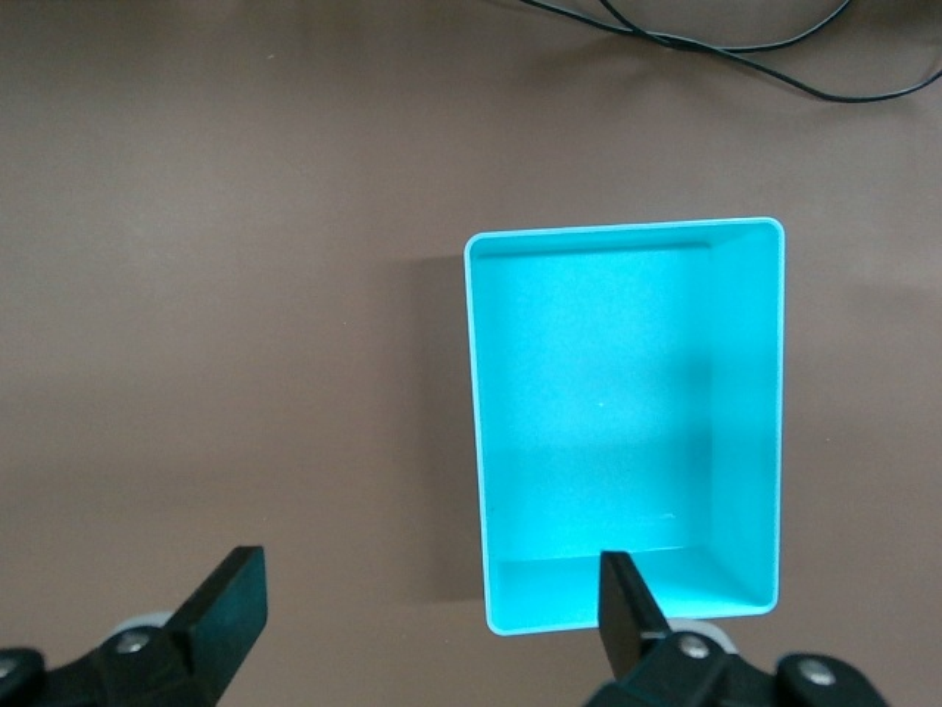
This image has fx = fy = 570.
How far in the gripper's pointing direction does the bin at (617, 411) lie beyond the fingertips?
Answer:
Approx. 37.6 cm.
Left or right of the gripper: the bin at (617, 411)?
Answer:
Right.
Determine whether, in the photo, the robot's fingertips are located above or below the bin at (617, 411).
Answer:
Below.
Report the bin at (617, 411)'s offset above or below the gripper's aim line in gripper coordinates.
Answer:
3.7 cm down.
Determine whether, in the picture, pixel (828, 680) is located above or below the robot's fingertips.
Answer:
Below.
